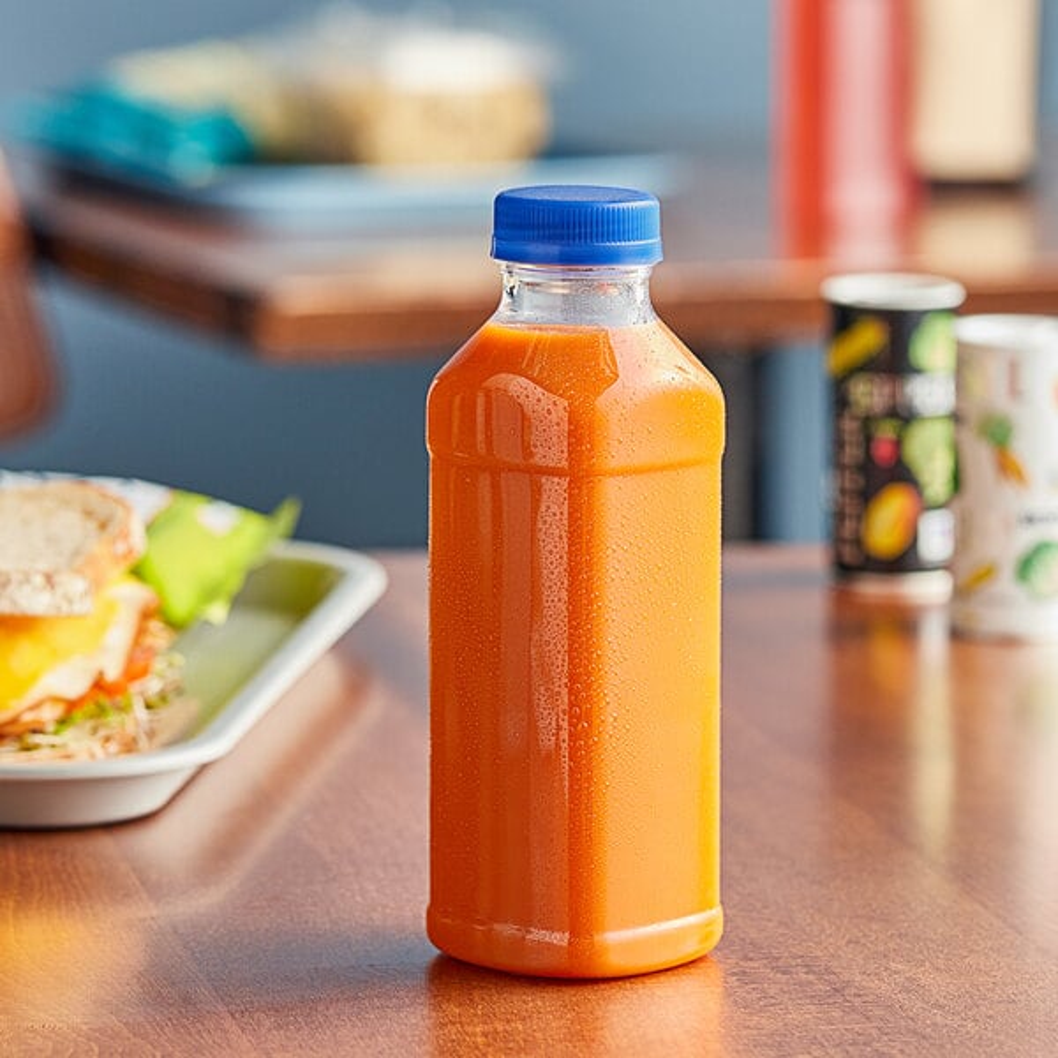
1. Need the farther of the cardboard canister at <893, 431> and the juice bottle at <575, 610> from the camera.
a) the juice bottle b) the cardboard canister
b
2. Q: distance between the blue bottle cap at <577, 226> and the juice bottle at <575, 610>?
a) 343 millimetres b) 46 millimetres c) 90 millimetres d) 176 millimetres
c
3. Camera distance of the spot at <669, 817>?
a) 870 millimetres b) 1631 millimetres
a
